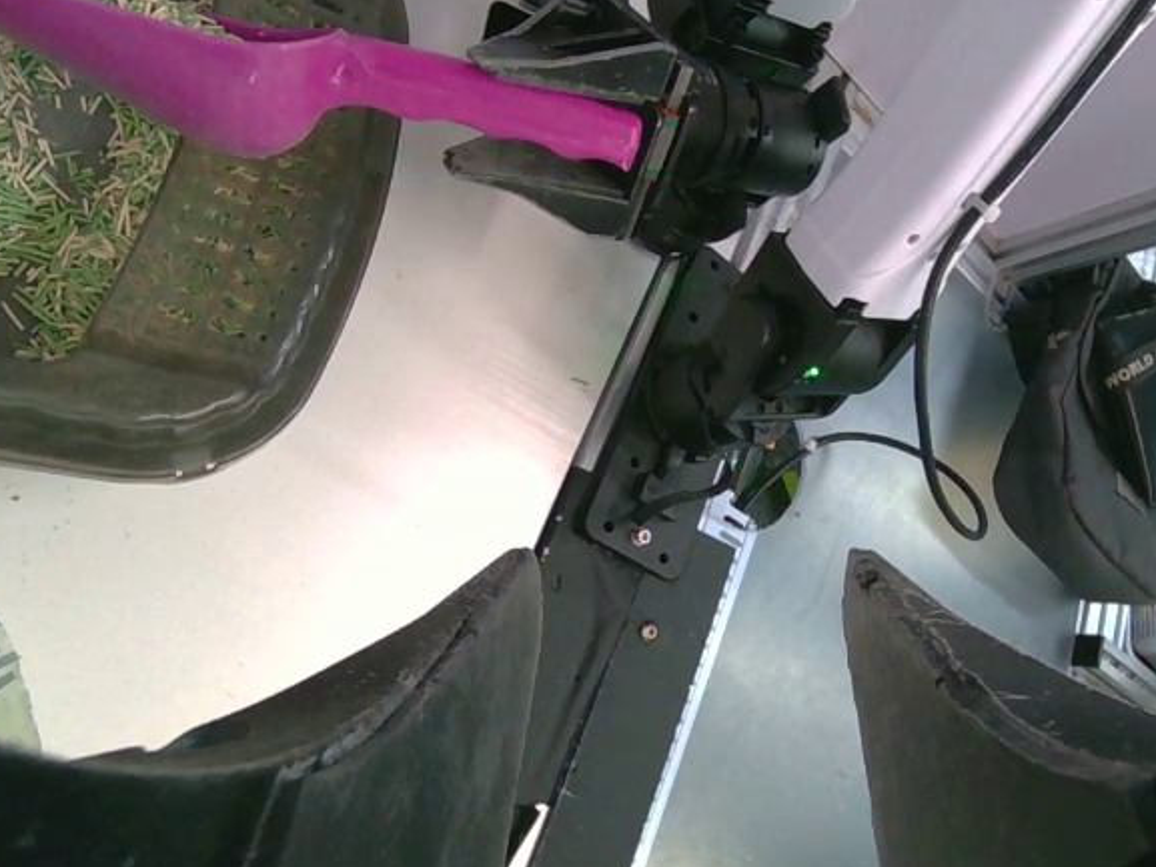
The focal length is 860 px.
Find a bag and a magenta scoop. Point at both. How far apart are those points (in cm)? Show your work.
Bag: pixel (1104, 539), depth ≈ 67.1 cm
Magenta scoop: pixel (243, 89), depth ≈ 27.3 cm
Gap in the image plane ≈ 49.6 cm
Depth gap = 67.1 - 27.3 = 39.8 cm
Distance = √(gap in the image plane² + depth gap²) = √(49.6² + 39.8²) = 63.6 cm
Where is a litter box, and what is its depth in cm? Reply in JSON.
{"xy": [185, 381], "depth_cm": 28.9}
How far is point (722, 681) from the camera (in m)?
0.516
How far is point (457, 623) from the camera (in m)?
0.106
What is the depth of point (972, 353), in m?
0.713
